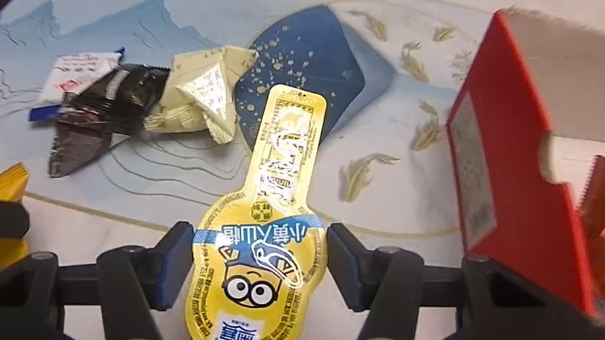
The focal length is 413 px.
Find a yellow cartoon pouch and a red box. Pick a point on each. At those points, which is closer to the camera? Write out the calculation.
Yellow cartoon pouch: pixel (264, 218), depth ≈ 14.9 cm
Red box: pixel (513, 157), depth ≈ 18.6 cm
Depths: 14.9 < 18.6
Closer: yellow cartoon pouch
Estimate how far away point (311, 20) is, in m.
0.371
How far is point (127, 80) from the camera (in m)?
0.274
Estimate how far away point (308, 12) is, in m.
0.378
